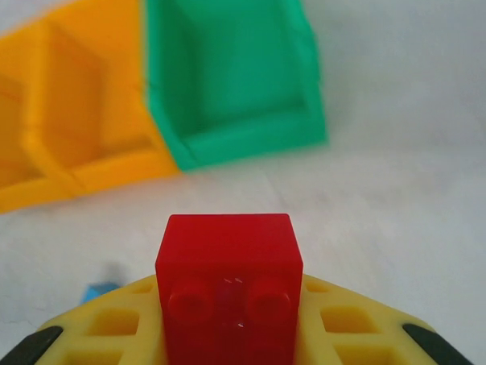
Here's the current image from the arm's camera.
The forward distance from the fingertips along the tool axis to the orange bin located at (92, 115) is 0.26 m.
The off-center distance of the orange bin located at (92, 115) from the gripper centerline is 0.15 m to the left.
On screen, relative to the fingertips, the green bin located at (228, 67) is higher.
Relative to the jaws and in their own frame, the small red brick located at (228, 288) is 0.00 m to the left, 0.02 m up and 0.02 m back.
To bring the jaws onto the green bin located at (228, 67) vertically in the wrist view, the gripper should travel 0.03 m up.
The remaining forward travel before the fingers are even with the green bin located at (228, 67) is 0.25 m.
